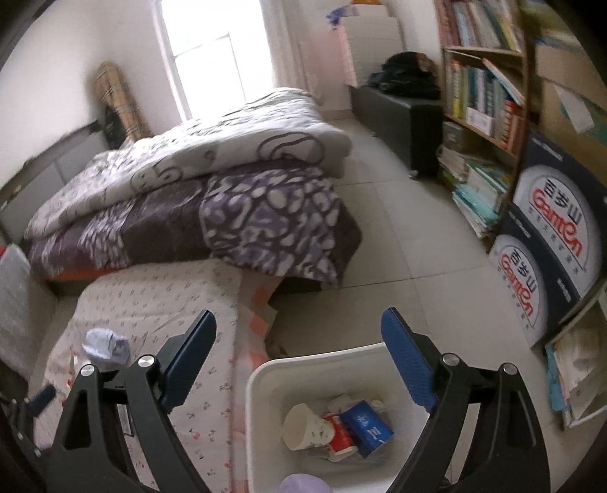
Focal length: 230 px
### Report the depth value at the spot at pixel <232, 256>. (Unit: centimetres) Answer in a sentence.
The range from the camera to the spot at pixel <232, 256> is 47.8 cm.

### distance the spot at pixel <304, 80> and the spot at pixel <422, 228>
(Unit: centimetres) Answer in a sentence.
The 3D distance between the spot at pixel <304, 80> and the spot at pixel <422, 228> comes to 183.0 cm.

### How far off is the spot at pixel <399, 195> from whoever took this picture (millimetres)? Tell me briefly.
The depth of the spot at pixel <399, 195> is 946 mm.

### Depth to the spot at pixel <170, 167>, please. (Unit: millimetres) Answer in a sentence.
Along the camera's viewing axis, the spot at pixel <170, 167> is 529 mm out.

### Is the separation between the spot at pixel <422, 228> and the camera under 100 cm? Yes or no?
Yes

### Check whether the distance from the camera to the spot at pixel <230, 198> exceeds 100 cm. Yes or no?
No

